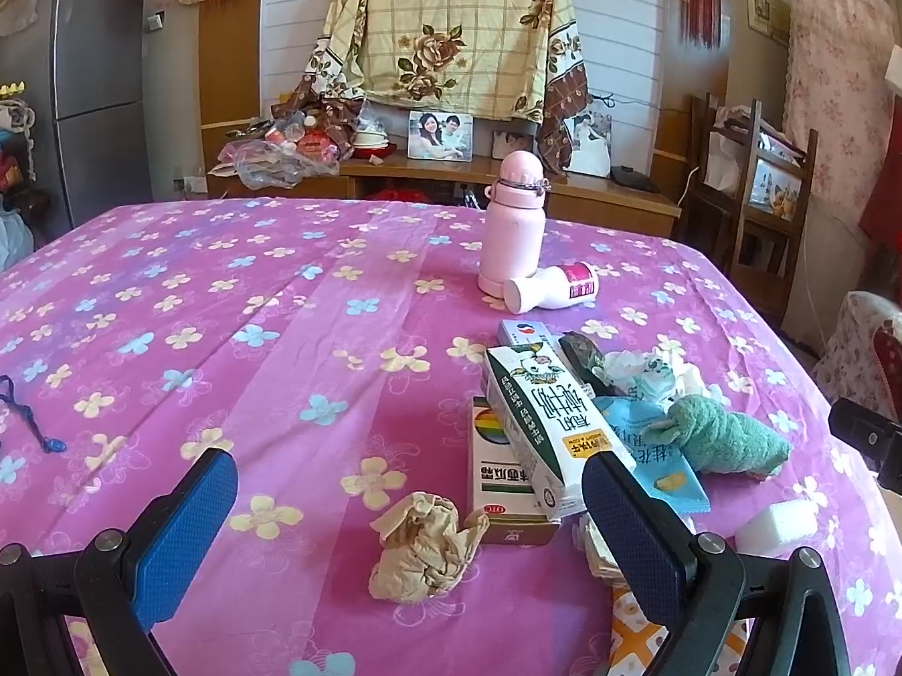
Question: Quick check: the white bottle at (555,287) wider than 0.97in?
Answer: yes

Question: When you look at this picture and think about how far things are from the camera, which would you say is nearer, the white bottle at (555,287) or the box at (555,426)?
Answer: the box

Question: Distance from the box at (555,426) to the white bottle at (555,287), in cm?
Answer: 25cm

